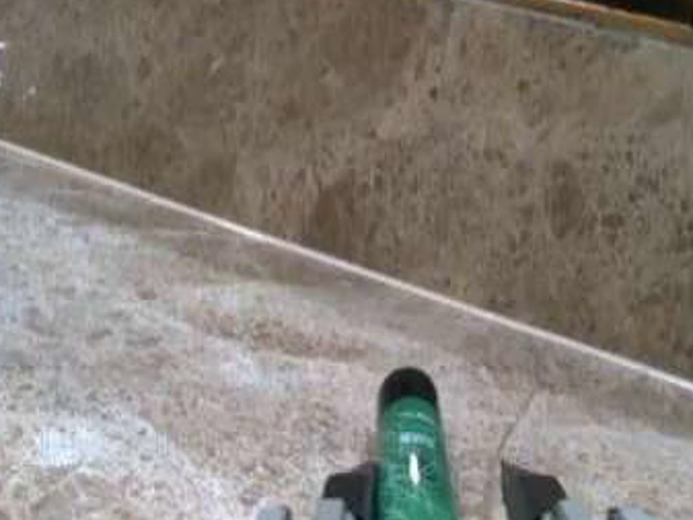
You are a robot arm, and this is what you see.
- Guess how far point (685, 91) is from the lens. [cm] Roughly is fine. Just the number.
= 30
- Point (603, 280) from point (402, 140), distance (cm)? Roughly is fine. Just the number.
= 12
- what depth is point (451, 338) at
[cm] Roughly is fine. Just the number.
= 34
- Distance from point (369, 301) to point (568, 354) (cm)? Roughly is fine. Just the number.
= 11
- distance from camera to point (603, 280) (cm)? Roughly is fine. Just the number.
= 33
